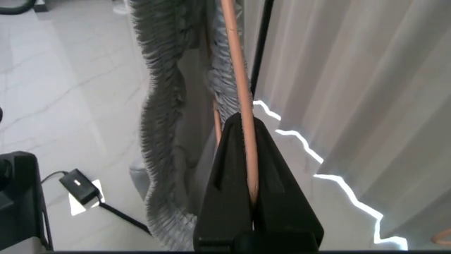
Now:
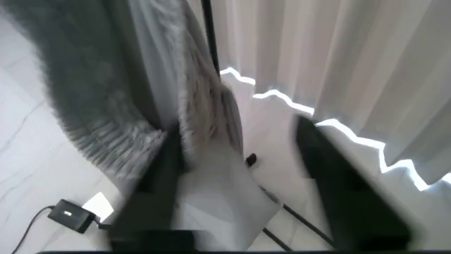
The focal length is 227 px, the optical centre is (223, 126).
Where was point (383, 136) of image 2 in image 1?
[383, 207]
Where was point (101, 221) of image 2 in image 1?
[102, 200]
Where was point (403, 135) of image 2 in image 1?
[402, 211]
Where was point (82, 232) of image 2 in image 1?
[83, 203]
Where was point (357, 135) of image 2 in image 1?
[358, 199]
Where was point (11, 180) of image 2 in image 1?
[39, 138]
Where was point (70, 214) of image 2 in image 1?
[79, 184]
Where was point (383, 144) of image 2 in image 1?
[381, 215]
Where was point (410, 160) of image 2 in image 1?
[404, 239]
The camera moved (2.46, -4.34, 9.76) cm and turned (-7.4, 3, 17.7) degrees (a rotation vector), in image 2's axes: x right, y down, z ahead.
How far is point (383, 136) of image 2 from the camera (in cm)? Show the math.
In image 1: (383, 207)
Lens distortion: small
Without the rotation = (383, 207) rotated by (7.4, -3, -17.7) degrees = (374, 127)
Shift in x = 374 - 383 = -9 px, too small to triangulate
Depth ≈ 115.4 cm
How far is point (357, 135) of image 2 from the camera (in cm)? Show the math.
In image 1: (358, 199)
Lens distortion: small
Without the rotation = (358, 199) rotated by (7.4, -3, -17.7) degrees = (350, 127)
Shift in y = 127 - 135 = -8 px, too small to triangulate
Depth ≈ 124.2 cm
